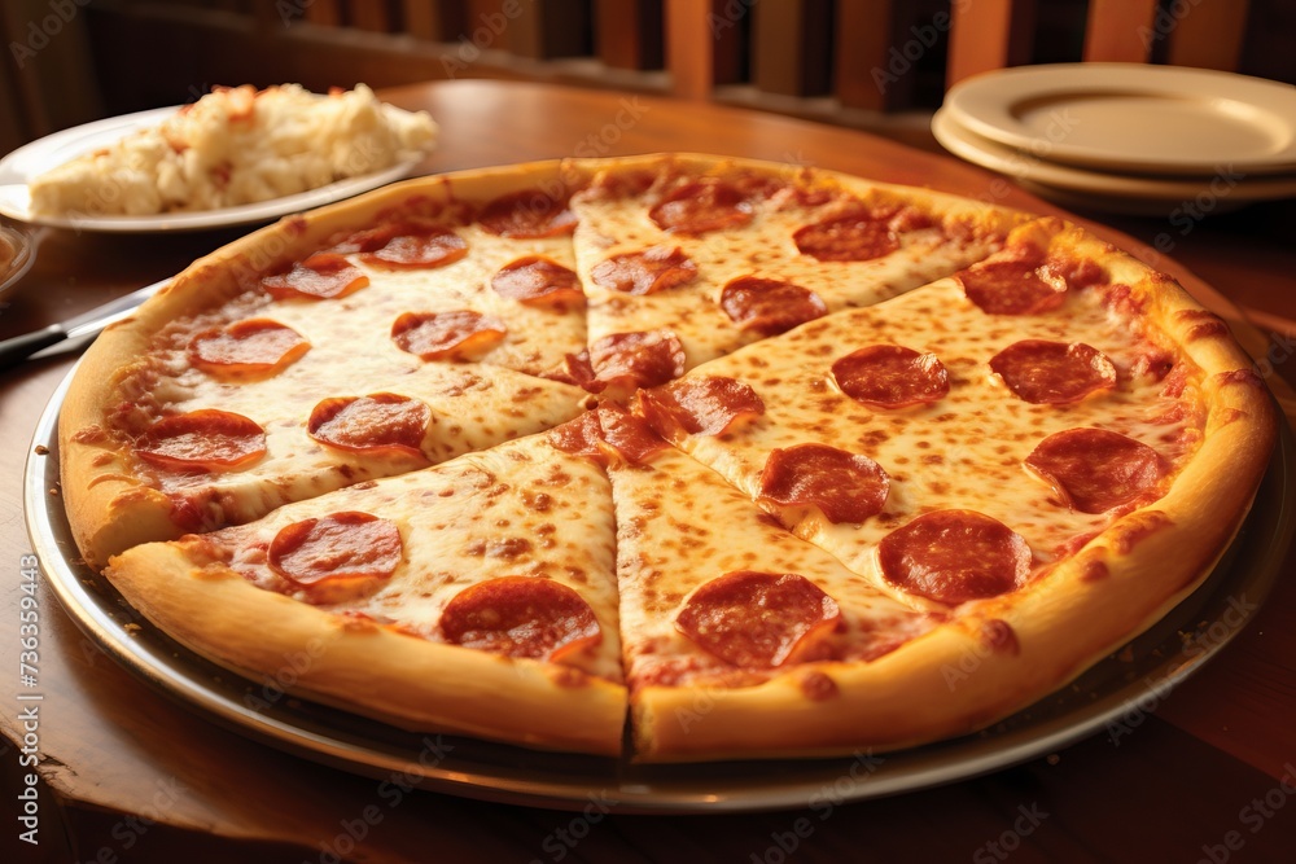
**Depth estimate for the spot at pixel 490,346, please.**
64.0 cm

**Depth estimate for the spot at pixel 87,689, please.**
46.8 cm

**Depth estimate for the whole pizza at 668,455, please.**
56.7 cm

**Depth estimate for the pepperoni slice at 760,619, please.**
47.8 cm

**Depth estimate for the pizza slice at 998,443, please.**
55.6 cm

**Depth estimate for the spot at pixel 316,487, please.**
55.0 cm

